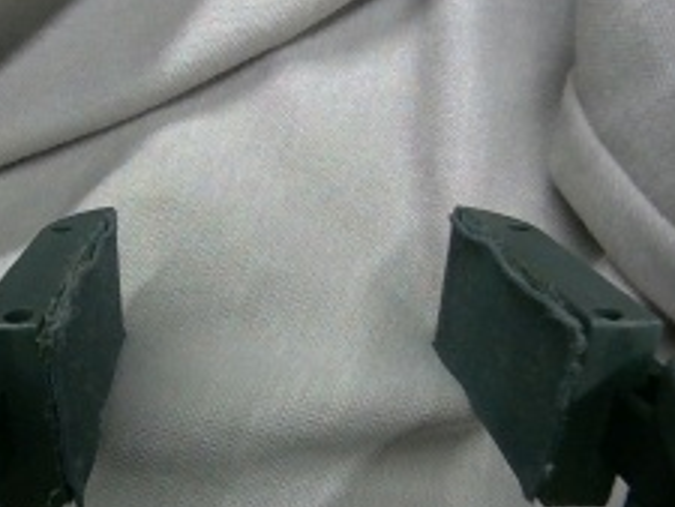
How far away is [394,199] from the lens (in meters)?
0.15

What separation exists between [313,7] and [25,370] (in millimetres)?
121

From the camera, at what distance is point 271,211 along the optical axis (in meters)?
0.14

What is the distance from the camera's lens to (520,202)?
0.502 ft

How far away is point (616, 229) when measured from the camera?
0.15 m

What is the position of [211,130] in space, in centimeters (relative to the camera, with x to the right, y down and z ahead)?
(-3.0, -2.9, 15.4)

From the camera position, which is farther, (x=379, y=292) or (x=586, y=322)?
(x=379, y=292)

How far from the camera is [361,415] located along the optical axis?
116mm

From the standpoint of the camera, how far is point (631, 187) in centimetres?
15.1

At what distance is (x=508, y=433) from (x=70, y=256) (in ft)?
0.22

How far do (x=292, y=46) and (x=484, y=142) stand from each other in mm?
54

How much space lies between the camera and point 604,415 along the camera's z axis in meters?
0.09

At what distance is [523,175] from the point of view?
0.519 feet

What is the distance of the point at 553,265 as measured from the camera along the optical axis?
96 mm

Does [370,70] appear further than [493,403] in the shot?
Yes

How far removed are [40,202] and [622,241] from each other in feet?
0.41

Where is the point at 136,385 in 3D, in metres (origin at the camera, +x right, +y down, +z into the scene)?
(-0.037, 0.024, 0.116)

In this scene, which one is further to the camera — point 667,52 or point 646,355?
point 667,52

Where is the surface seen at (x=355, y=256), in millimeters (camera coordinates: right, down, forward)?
(3, 1, 141)

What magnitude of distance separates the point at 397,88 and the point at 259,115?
1.41 inches
